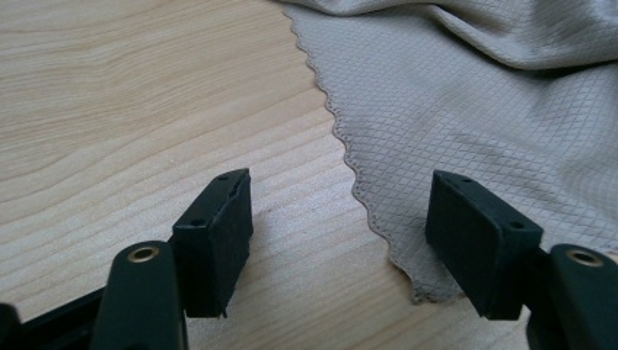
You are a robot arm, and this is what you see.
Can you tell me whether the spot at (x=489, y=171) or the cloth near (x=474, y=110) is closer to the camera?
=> spot at (x=489, y=171)
